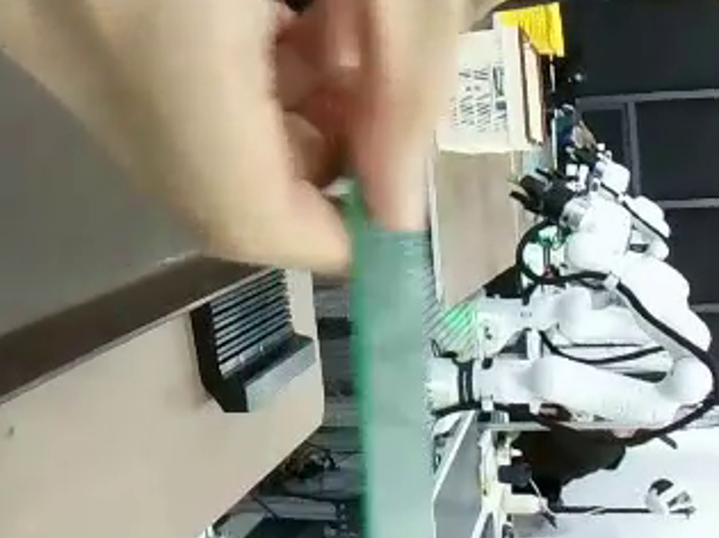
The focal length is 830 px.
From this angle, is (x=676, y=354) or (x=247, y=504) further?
(x=247, y=504)

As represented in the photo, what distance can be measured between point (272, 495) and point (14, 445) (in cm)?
170.0

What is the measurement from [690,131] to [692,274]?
1110mm

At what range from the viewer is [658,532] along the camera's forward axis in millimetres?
4735

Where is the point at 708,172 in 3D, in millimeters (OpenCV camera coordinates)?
(2629, -774, 5831)

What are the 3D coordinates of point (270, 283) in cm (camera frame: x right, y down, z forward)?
(-9.8, 1.6, 90.7)

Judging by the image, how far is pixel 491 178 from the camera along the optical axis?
2.256 meters

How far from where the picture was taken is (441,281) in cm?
178.2

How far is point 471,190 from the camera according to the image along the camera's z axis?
6.683 ft

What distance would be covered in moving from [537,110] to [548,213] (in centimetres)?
29.6

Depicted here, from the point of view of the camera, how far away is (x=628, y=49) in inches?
231.70

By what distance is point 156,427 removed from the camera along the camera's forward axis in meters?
0.712

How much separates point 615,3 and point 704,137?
4.015 feet

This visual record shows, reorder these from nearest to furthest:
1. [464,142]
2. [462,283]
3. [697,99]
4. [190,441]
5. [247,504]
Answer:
[190,441], [464,142], [462,283], [247,504], [697,99]

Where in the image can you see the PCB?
(391, 411)

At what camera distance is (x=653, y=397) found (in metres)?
1.798

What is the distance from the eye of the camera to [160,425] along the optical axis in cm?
71.7

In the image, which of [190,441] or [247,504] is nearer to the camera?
[190,441]
